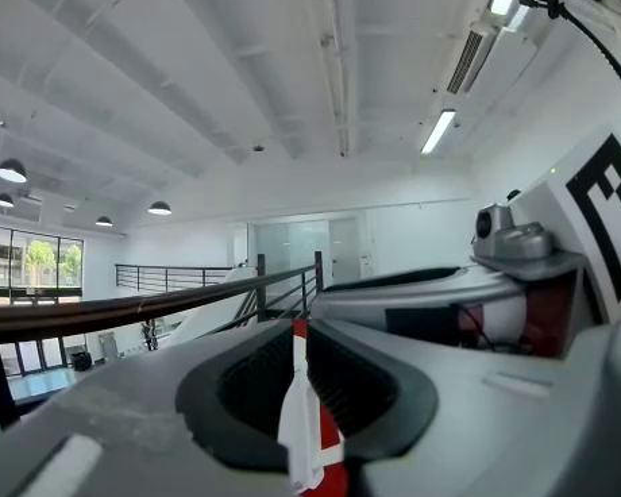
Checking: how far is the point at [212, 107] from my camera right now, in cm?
266.7

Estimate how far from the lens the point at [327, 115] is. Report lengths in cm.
307.0

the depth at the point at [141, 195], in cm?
518.9

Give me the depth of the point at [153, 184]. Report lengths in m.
4.609

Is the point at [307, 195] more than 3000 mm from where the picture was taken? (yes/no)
yes

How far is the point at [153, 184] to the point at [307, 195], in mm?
4391

